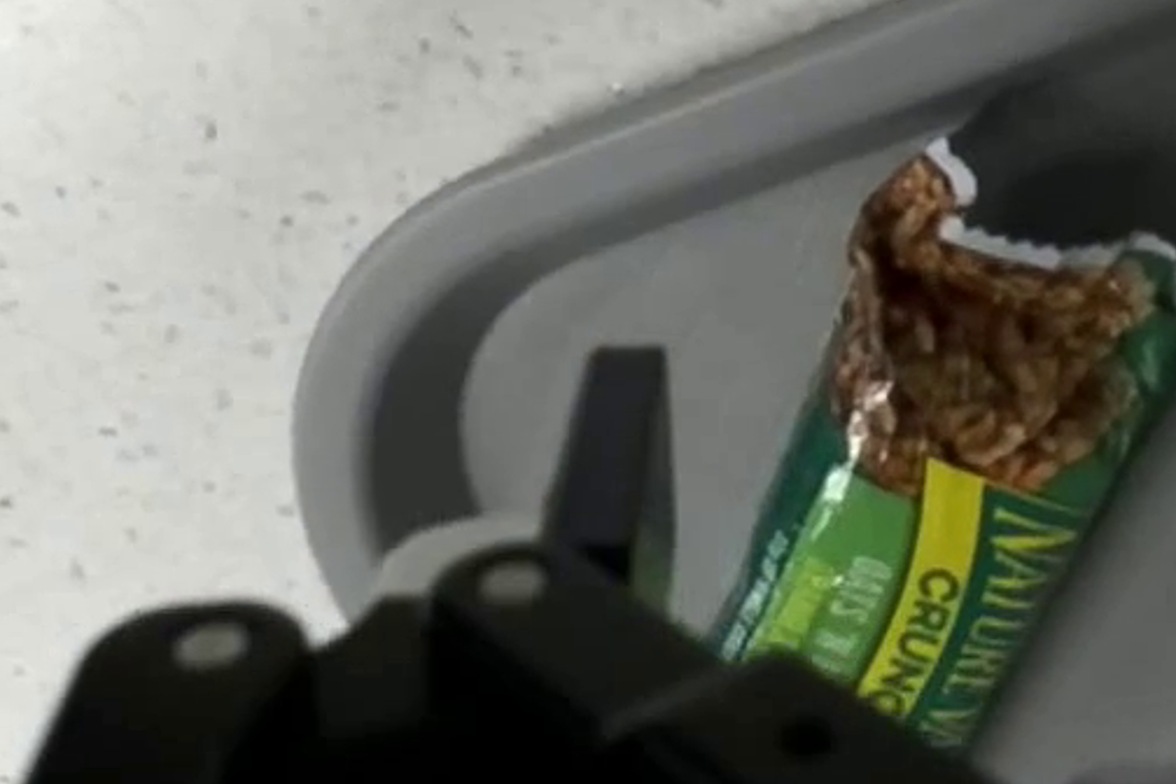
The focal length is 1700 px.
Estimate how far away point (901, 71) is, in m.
0.208
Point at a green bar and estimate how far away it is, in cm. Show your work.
Position in the image: (981, 418)
Edges: (813, 386), (1098, 522)
Span in the image = √((1098 − 813)² + (522 − 386)²) = 316 px
Actual span ≈ 4.1 cm
Distance = focal length × actual span / span in the image = 1700 × 4.1 / 316 = 22.1 cm
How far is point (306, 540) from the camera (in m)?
0.274
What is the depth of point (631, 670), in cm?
10.2
